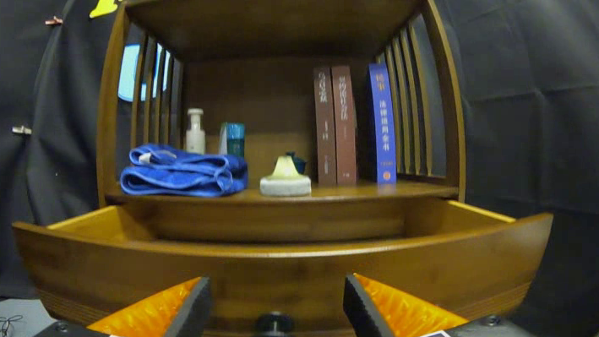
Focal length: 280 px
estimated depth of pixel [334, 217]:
47.3 cm.
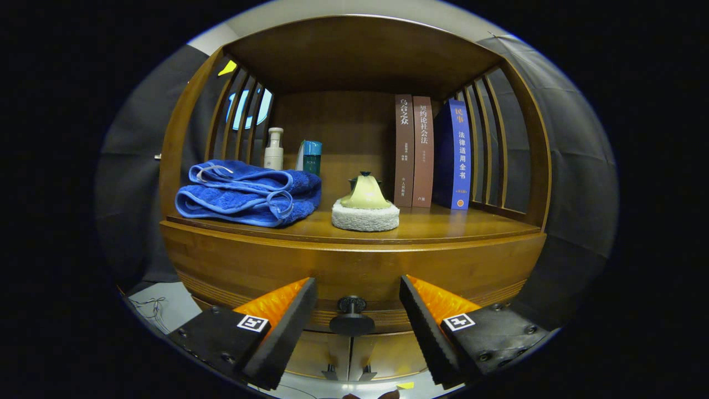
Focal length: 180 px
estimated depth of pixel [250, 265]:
13.3 cm.
